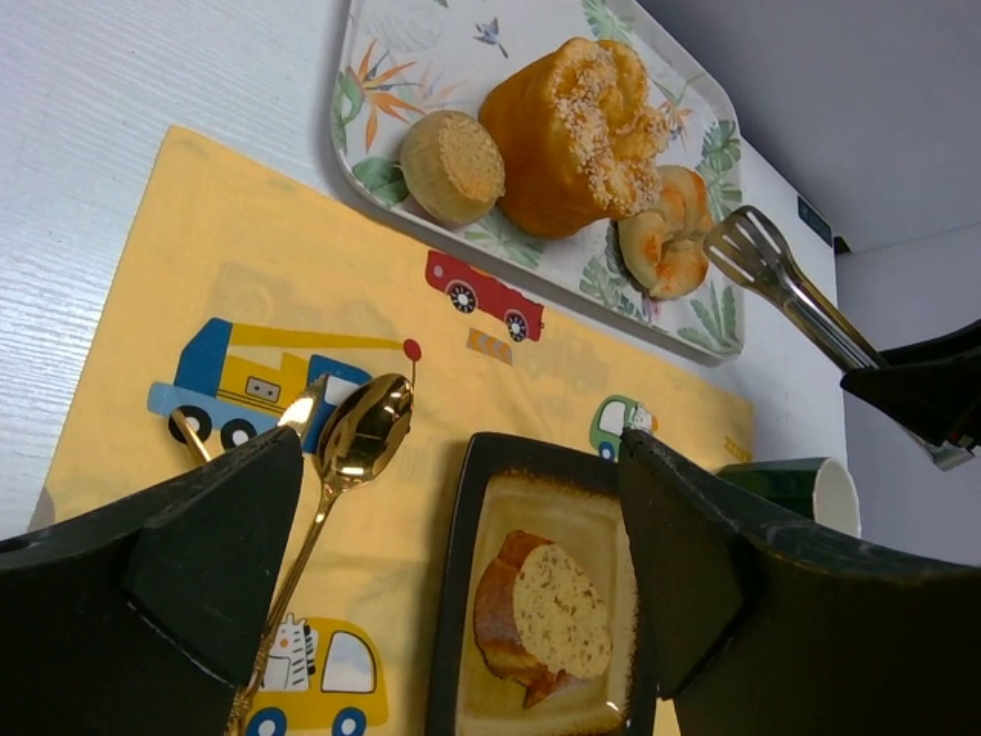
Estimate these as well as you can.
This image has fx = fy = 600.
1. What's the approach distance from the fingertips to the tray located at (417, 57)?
Approximately 32.4 centimetres.
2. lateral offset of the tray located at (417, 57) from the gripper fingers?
Maybe 3.7 centimetres left.
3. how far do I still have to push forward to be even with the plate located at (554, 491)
10.9 centimetres more.
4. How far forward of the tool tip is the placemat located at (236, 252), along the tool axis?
That'd be 15.5 centimetres.
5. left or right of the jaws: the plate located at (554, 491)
Looks like right.
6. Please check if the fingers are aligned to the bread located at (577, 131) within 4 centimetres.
No
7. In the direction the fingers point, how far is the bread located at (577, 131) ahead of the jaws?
24.9 centimetres forward.
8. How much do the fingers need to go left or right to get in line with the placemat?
Maybe 11.7 centimetres left.
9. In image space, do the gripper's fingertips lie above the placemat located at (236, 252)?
No.
